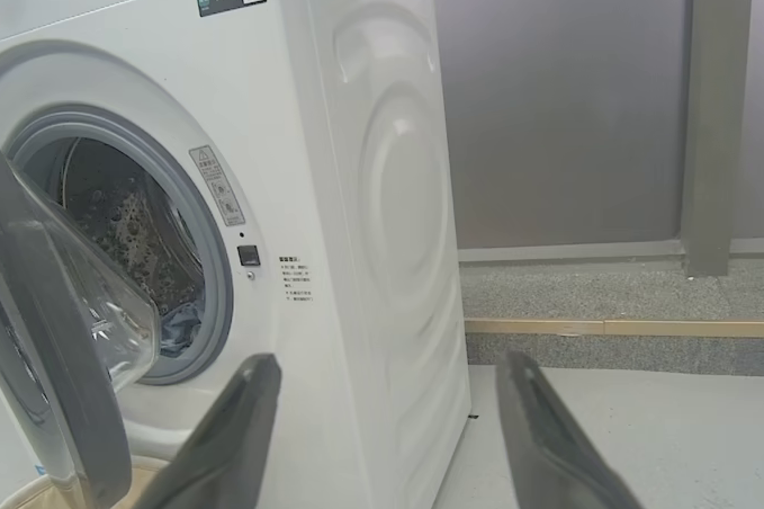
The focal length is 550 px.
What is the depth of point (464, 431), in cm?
101.5
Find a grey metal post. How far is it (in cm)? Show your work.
Location: (710, 54)
Edge pixels: (689, 78), (745, 80)
Apparent span = sqrt((745 - 689)^2 + (80 - 78)^2) = 56 px
Actual span ≈ 10.9 cm
Depth = focal length * actual span / apparent span = 550 * 10.9 / 56 = 107.1 cm
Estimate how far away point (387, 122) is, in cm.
64.4
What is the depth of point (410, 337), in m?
0.733
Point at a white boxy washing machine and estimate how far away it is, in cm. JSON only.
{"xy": [174, 28], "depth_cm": 48.4}
